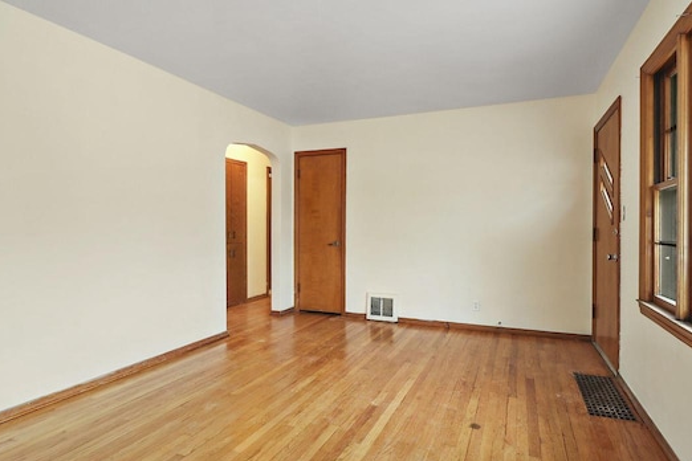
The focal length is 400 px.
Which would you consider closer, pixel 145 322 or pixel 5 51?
pixel 5 51

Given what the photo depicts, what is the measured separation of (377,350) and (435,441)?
1671mm

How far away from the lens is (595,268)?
400 cm

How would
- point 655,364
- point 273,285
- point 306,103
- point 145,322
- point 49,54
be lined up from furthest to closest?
point 273,285
point 306,103
point 145,322
point 49,54
point 655,364

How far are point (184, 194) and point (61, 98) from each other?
1.23 m

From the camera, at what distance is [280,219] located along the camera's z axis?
17.7 ft

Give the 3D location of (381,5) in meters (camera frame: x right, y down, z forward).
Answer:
(0.22, -1.38, 2.48)

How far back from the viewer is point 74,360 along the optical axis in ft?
9.47

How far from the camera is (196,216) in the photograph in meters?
3.96

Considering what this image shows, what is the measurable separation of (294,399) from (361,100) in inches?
122

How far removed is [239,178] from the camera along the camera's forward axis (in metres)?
6.08

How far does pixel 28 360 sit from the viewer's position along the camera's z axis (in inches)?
103

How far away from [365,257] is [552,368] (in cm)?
253

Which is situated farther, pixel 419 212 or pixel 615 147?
pixel 419 212

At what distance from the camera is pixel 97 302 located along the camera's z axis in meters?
3.04

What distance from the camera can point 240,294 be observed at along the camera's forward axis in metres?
6.12

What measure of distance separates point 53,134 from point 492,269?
421 cm

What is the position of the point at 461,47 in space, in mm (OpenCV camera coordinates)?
(884, -1390, 3031)

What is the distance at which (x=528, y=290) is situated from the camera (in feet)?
14.3

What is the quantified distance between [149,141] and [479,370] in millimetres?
3428

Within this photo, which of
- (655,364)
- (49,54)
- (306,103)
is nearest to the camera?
(655,364)

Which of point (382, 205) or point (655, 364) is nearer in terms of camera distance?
point (655, 364)

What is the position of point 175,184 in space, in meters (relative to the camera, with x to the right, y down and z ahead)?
(-1.57, -0.42, 3.72)
